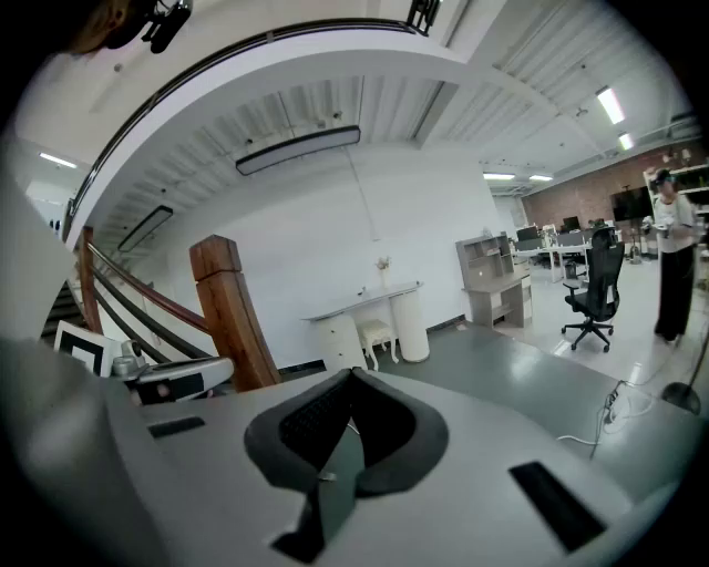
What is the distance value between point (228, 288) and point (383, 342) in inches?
68.09

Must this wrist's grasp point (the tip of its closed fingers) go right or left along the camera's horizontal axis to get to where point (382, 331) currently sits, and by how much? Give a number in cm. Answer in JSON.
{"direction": "right", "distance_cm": 28.4}

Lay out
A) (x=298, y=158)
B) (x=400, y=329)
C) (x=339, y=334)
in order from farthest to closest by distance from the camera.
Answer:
(x=298, y=158) > (x=400, y=329) > (x=339, y=334)

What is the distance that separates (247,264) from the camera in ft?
5.915

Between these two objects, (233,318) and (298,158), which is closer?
(233,318)

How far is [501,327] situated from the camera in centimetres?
184.0

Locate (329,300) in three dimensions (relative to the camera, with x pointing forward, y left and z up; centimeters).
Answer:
(187.1, 27.0, -16.4)

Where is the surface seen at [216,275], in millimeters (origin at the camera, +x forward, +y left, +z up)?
(524, 512, 41)

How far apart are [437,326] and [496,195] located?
292.8 cm

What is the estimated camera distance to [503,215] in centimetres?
246.3

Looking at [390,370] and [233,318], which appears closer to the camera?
[233,318]

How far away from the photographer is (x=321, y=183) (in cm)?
179.2

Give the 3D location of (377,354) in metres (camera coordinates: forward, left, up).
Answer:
(1.826, -0.271, -0.787)

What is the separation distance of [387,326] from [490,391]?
1012 millimetres

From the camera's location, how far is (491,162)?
231.7 cm

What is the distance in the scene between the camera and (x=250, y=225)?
1780mm

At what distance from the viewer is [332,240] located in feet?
6.029

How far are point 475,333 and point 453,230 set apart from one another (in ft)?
4.186

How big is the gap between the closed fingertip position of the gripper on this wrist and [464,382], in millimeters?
1399

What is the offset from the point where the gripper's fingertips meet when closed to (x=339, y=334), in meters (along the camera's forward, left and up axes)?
(1.255, 0.109, -0.354)

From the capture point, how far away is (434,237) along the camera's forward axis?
188.8cm

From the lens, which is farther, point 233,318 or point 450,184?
point 450,184

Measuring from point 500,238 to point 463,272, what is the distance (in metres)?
0.773

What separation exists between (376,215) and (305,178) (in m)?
0.970

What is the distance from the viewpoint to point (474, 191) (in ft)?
6.169

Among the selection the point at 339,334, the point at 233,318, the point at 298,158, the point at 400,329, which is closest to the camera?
the point at 233,318

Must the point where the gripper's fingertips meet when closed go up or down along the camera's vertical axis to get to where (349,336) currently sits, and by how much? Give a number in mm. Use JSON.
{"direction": "down", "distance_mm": 383}
